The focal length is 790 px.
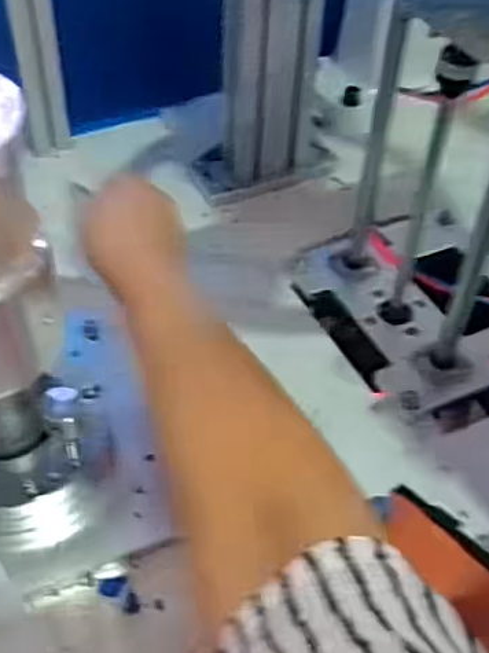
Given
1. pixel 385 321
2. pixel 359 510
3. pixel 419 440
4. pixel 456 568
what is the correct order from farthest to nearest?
pixel 385 321, pixel 419 440, pixel 456 568, pixel 359 510

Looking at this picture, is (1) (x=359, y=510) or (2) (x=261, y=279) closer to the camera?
(1) (x=359, y=510)

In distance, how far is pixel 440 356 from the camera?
2.112 ft

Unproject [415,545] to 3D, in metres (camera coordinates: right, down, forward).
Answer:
(0.115, 0.148, 0.539)

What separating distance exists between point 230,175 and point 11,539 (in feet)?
1.402

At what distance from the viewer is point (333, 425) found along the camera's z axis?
630 mm

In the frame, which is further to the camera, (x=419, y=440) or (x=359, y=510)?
(x=419, y=440)

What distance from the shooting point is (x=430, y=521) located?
21.69 inches

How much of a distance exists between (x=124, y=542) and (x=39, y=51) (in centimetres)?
48.4

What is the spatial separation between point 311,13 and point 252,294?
25.4 centimetres

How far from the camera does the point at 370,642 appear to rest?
10.08 inches

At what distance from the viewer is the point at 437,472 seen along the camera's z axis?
58.5 cm

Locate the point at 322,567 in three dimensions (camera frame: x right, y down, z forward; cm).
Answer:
(2.8, 8.8, 29.0)

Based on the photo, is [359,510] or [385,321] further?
[385,321]

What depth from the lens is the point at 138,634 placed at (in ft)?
1.622

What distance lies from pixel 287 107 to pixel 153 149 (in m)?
0.154

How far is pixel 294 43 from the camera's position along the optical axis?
28.29 inches

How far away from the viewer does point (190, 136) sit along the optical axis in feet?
2.739

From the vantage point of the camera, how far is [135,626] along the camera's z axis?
0.497 m

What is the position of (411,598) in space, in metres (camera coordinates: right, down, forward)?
(0.059, 0.097, 0.284)

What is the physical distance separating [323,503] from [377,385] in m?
0.317

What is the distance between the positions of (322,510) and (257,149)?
51.3cm

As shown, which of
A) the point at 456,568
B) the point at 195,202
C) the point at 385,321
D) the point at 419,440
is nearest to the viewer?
the point at 456,568
